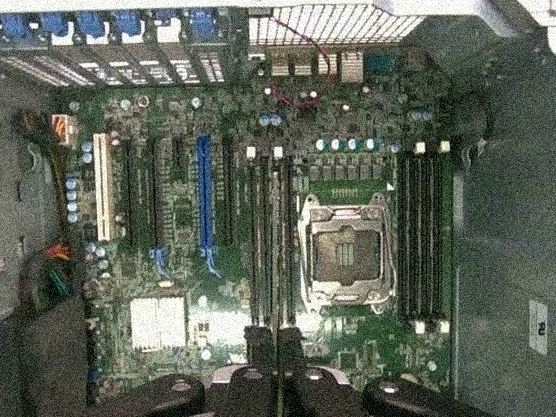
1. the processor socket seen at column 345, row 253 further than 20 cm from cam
Yep
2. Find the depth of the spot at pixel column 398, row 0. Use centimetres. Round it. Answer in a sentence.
From the lens, the spot at pixel column 398, row 0 is about 23 cm away.
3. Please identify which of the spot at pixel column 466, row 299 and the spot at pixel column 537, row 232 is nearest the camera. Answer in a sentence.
Looking at the spot at pixel column 466, row 299 and the spot at pixel column 537, row 232, the camera sits closer to the spot at pixel column 537, row 232.
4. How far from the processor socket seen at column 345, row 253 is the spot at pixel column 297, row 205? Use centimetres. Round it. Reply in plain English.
Straight-line distance, the spot at pixel column 297, row 205 to the processor socket seen at column 345, row 253: 6 cm.
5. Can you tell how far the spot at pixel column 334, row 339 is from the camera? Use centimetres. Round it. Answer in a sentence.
The camera's distance to the spot at pixel column 334, row 339 comes out to 38 cm.
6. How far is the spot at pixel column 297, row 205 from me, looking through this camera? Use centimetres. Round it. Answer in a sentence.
From the viewpoint of this photo, the spot at pixel column 297, row 205 is 36 cm away.
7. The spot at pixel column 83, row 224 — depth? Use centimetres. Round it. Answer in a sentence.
The distance between the lens and the spot at pixel column 83, row 224 is 36 cm.
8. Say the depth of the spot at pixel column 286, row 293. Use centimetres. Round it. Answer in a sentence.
The z-distance from the camera to the spot at pixel column 286, row 293 is 37 cm.
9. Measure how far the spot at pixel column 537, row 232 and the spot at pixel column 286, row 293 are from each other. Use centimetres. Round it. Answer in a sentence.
A string stretched from the spot at pixel column 537, row 232 to the spot at pixel column 286, row 293 would measure 19 cm.
